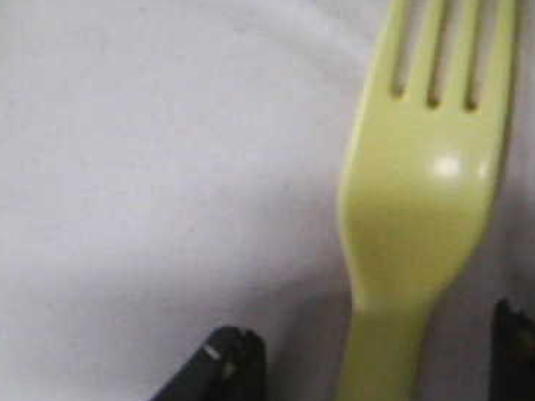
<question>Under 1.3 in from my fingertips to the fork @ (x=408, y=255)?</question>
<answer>Yep.</answer>
